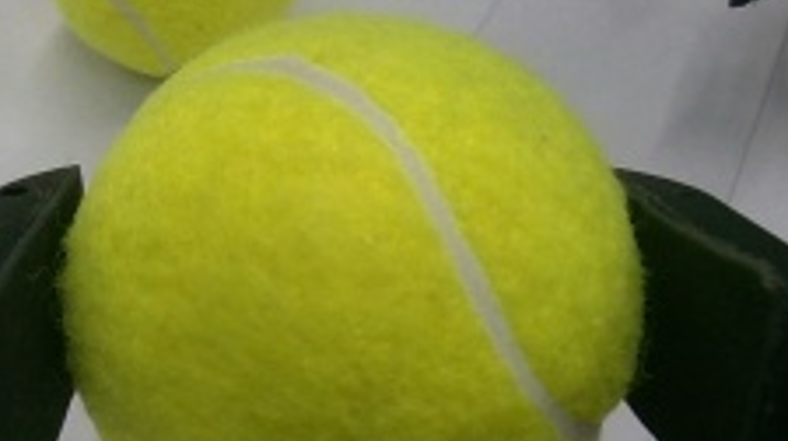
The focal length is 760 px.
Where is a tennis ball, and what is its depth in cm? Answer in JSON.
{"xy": [348, 281], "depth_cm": 7.2}
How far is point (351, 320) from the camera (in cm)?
7.2
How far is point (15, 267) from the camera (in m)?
0.083
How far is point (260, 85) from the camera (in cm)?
7.9
